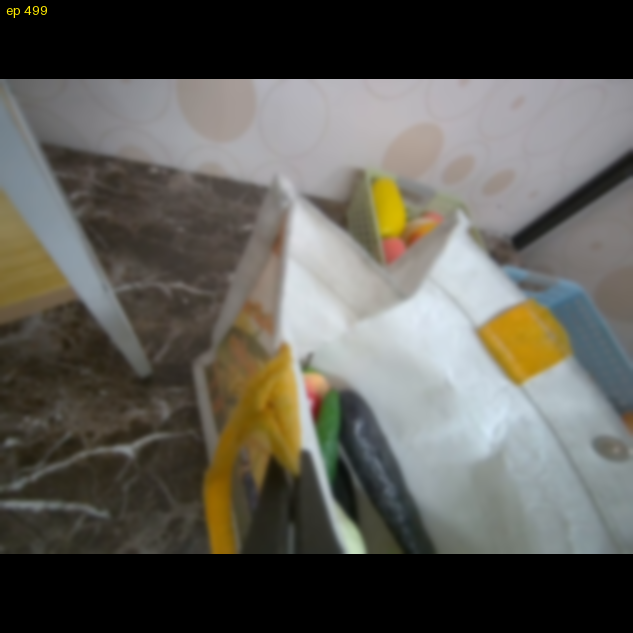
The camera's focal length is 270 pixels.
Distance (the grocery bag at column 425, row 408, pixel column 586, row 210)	71.9 centimetres
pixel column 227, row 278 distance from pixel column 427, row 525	32.1 centimetres
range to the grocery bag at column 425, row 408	22.8 centimetres
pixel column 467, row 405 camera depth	20.7 centimetres
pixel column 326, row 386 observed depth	26.8 centimetres
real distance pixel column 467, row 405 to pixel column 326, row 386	11.7 centimetres
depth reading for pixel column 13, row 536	17.4 centimetres
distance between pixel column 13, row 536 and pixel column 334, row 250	30.3 centimetres
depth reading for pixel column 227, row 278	34.3 centimetres
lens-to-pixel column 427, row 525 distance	24.0 centimetres
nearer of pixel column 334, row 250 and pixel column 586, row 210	pixel column 334, row 250
